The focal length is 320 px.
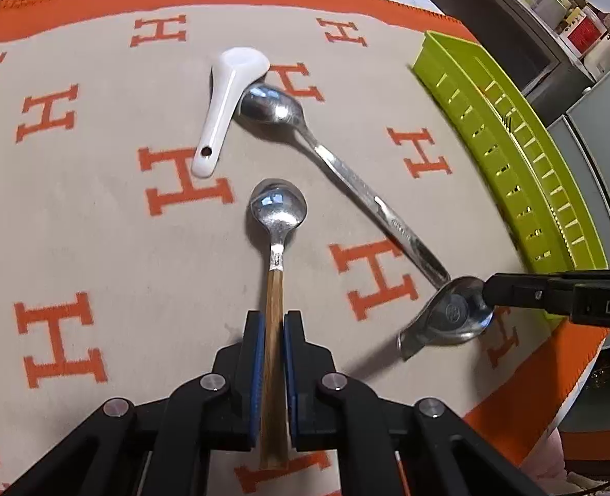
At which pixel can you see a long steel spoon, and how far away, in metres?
[335, 161], 0.189 metres

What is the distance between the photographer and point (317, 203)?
0.183 meters

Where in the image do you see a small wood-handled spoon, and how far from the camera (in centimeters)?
(277, 213), 15.4 centimeters

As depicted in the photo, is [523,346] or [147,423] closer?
[147,423]

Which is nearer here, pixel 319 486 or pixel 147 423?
pixel 147 423

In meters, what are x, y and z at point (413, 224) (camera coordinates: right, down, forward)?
(0.073, -0.015, 0.202)

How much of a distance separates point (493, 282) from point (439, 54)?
0.211 metres

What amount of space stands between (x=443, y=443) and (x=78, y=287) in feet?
0.523

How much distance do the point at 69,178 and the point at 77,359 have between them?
0.327 ft

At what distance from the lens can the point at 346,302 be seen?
169mm

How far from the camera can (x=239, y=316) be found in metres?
0.148

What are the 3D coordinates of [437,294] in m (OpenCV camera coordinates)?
(0.082, 0.029, 0.184)

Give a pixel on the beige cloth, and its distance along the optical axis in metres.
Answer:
(88,218), 0.137 metres

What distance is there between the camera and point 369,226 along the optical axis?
189mm

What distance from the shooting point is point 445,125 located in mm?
257

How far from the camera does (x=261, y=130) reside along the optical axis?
18.8 cm

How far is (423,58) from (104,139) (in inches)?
11.40

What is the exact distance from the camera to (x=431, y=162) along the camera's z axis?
0.230 m

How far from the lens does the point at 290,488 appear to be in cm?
12.5

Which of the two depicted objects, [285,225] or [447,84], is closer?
[285,225]

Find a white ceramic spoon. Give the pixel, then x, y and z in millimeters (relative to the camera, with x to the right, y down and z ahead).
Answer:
[226, 110], at (-46, -82, 173)
